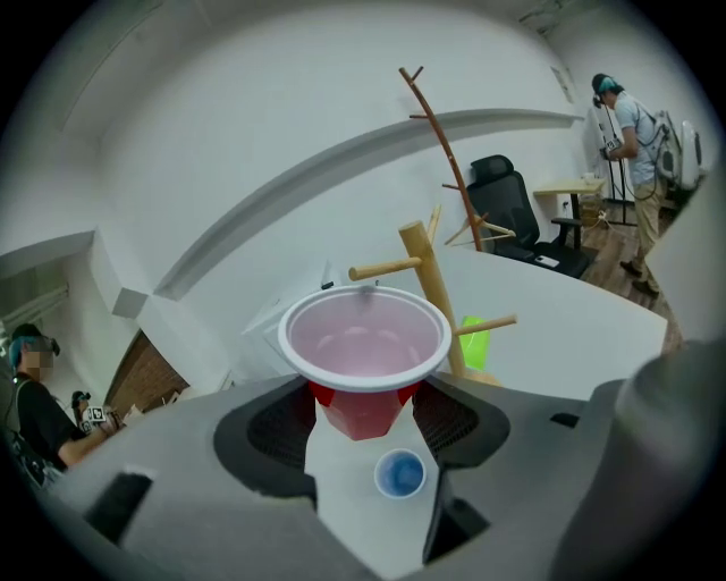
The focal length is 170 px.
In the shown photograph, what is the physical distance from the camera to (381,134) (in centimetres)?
75.5

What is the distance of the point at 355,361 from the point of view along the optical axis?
0.100 meters

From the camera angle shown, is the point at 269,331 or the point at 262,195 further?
the point at 262,195

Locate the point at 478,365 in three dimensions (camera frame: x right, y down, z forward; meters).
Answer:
(0.167, 0.113, 0.207)

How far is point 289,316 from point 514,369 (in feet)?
1.337

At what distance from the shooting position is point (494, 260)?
0.582 meters

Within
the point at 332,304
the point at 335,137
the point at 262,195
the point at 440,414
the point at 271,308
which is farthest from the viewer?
the point at 262,195

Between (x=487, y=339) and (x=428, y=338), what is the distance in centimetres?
22.0

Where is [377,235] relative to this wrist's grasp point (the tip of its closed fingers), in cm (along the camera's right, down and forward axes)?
(7.9, -36.7, 88.3)

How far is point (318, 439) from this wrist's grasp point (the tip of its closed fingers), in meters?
0.393

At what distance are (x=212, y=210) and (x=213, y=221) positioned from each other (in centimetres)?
6.1

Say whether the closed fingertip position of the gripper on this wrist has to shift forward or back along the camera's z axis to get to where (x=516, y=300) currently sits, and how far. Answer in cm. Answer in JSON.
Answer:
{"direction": "forward", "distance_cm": 27.1}

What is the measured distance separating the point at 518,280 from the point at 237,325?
1512 millimetres

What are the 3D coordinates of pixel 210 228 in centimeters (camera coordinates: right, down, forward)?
(-81.8, -32.0, 71.4)

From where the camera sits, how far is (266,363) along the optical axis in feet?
3.753

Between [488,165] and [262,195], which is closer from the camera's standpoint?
[262,195]

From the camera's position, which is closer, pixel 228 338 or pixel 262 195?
pixel 262 195

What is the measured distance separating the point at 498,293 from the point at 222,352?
1704mm

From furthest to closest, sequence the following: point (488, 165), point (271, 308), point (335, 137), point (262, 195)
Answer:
point (488, 165) > point (262, 195) > point (335, 137) > point (271, 308)

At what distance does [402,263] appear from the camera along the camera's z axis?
0.121 meters

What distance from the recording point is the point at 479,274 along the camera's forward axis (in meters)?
0.564

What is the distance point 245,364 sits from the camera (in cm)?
113.0

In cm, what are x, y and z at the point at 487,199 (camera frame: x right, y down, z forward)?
(84.4, -60.3, 93.4)

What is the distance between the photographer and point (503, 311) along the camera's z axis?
1.251 ft

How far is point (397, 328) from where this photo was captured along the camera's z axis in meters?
0.096

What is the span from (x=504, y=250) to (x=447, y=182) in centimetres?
56.3

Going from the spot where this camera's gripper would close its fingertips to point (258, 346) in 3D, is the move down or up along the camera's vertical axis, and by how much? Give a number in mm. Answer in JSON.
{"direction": "down", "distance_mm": 124}
